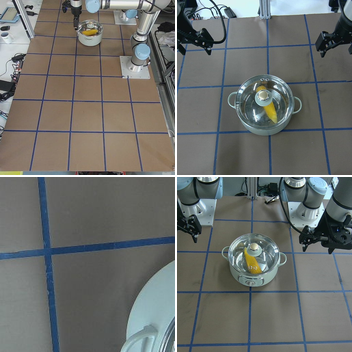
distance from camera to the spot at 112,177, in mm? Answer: 452
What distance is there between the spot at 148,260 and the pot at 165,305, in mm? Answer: 114
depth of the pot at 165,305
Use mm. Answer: 377
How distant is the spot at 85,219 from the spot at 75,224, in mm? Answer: 17
